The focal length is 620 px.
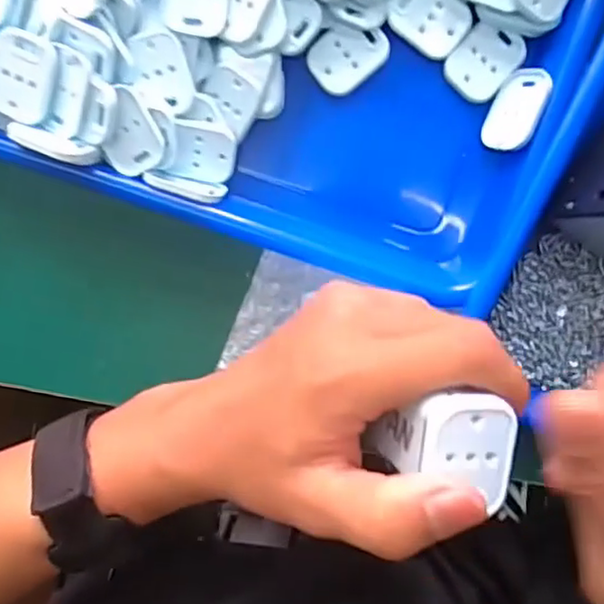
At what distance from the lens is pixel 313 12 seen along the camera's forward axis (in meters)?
0.302

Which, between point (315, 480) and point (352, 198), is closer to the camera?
point (315, 480)

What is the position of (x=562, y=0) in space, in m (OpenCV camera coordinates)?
(0.124, -0.144, 0.296)

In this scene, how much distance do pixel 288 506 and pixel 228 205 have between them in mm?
177

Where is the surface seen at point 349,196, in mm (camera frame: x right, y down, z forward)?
(26, -58, 335)

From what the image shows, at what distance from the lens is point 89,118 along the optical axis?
0.965 ft

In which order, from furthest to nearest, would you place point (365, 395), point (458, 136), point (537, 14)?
point (458, 136)
point (537, 14)
point (365, 395)

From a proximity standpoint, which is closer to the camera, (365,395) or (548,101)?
(365,395)

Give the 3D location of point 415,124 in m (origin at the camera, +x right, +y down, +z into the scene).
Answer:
(0.059, -0.093, 0.324)

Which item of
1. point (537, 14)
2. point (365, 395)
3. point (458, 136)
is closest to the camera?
point (365, 395)

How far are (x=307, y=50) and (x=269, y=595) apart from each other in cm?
26.6

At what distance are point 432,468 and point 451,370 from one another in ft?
0.102

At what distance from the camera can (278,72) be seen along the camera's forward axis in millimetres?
312

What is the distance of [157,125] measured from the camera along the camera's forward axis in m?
0.297

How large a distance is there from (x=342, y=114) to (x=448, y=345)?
0.566ft

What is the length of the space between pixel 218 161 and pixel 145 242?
13.9 centimetres

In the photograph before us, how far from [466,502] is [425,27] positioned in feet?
0.770

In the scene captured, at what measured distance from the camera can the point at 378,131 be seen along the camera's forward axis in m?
0.327

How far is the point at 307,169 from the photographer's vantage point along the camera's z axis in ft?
1.097

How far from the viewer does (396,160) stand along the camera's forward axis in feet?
1.083

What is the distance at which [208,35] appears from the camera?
0.297 m

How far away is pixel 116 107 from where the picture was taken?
0.959 feet
